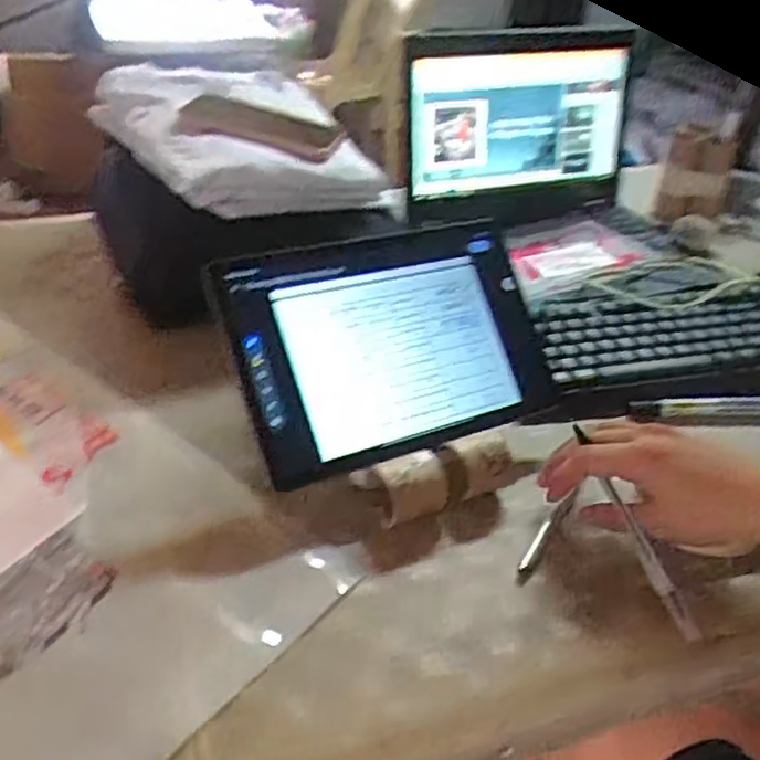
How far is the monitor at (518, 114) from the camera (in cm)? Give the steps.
Endpoints: (404, 116), (625, 116)
True size ≈ 27.9 cm
Size in the image = 625 - 404 = 221 px
Focal length ≈ 760 px
Distance = focal length * true size / size in the image = 760 * 27.9 / 221 = 95.9 cm
